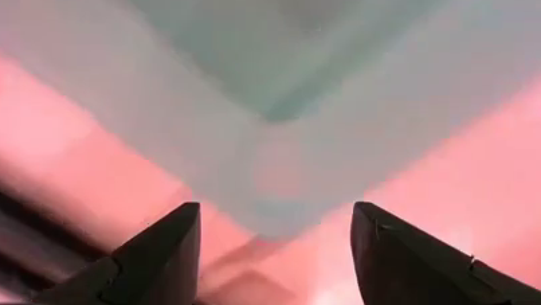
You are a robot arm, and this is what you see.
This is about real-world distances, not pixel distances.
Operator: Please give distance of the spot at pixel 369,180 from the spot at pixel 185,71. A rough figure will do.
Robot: Straight line: 120 mm.
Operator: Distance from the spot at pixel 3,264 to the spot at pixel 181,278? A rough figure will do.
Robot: Roughly 250 mm in a straight line.
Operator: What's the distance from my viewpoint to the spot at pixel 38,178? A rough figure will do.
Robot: About 244 mm.
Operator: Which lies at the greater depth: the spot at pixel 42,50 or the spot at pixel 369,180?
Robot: Looks like the spot at pixel 369,180.
